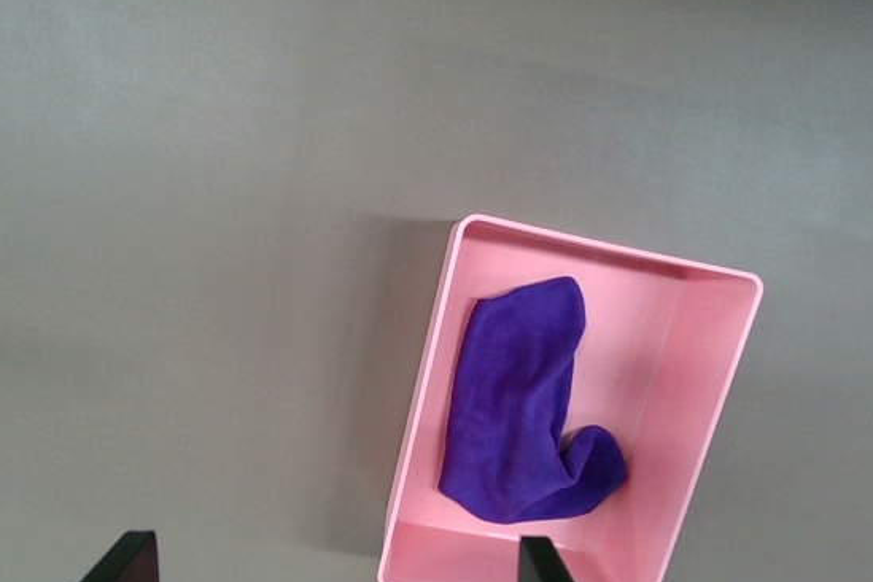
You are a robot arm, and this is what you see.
Test item: indicate whether the fabric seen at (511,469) is located left or right of the gripper.
1. right
2. left
1
Give the along-axis distance from the fingertip plane to the fabric.
1. 20.5 centimetres
2. 39.3 centimetres
2
